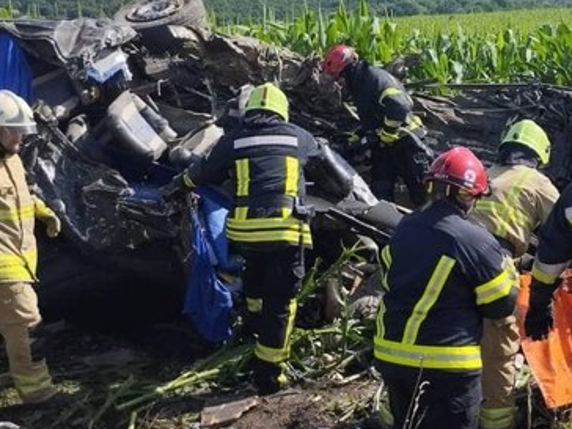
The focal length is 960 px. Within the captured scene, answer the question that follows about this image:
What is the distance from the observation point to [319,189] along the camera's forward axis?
6.66 m

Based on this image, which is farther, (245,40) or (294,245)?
(245,40)

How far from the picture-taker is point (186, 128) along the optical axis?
7.26 meters

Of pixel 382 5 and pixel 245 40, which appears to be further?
pixel 382 5

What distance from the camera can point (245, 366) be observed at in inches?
234

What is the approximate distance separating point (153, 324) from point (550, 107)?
11.4 ft

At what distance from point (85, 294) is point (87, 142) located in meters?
1.05

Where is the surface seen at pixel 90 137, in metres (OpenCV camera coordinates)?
(-1.35, -0.53, 6.58)

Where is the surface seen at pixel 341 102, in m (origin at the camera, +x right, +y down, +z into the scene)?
(0.47, -0.94, 8.16)

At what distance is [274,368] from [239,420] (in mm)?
424

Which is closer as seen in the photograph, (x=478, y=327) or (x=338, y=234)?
(x=478, y=327)

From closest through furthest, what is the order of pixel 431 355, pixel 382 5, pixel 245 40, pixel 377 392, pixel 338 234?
pixel 431 355
pixel 377 392
pixel 338 234
pixel 245 40
pixel 382 5

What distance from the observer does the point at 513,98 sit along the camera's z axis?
26.1 feet

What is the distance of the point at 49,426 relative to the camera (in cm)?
541

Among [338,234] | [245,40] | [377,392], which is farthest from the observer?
[245,40]

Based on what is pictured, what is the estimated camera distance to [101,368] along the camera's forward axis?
6191 mm

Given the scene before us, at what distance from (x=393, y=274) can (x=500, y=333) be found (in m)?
1.08

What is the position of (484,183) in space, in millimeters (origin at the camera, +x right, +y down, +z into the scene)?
(864, -137, 4254)

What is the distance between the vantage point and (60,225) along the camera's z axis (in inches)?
237

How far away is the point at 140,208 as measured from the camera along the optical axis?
6143 millimetres

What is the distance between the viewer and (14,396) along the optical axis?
5.79m

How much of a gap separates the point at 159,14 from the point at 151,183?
2.61 meters

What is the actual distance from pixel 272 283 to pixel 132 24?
11.9 ft
